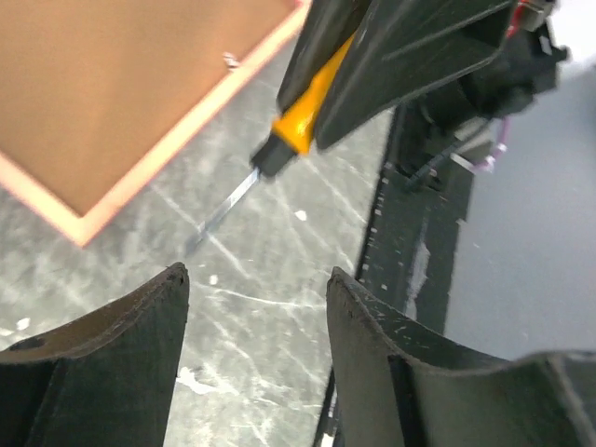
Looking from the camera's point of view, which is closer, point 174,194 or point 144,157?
point 144,157

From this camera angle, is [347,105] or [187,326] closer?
[347,105]

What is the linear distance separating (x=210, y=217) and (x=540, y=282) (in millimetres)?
435

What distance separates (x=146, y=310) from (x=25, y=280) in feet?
0.798

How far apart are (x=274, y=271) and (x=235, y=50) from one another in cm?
21.5

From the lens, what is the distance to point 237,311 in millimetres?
345

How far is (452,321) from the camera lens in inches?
17.71

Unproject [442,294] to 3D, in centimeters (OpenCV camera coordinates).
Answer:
(15.8, 7.8, 45.0)

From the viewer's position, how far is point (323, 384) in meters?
0.371

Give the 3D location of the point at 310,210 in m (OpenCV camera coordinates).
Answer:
(0.012, -0.012, 0.397)

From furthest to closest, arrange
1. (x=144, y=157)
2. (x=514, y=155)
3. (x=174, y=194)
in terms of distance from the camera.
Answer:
(x=514, y=155)
(x=174, y=194)
(x=144, y=157)

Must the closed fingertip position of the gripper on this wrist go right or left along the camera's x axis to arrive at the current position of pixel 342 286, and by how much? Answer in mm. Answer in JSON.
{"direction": "right", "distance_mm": 28}

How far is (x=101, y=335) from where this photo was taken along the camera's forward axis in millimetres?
78

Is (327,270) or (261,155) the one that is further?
(327,270)

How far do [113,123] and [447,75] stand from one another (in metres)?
0.262

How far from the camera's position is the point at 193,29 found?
1.195 ft

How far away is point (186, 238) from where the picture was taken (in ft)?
1.104

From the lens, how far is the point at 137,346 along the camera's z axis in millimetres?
89

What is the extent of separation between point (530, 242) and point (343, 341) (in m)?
0.513

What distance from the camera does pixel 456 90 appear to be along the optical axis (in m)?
0.431

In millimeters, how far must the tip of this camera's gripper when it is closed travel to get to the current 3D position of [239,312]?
209

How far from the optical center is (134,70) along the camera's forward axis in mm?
331

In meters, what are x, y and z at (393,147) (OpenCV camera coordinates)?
(0.106, -0.084, 0.455)

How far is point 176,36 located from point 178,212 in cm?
16.0

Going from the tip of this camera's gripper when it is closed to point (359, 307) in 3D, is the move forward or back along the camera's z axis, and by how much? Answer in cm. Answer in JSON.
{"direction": "back", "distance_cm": 4.8}

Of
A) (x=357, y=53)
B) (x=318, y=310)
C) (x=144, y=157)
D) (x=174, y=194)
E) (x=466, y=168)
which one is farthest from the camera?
(x=466, y=168)

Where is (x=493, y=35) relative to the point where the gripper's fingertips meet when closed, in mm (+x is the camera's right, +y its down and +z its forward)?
(88, -89, 6)
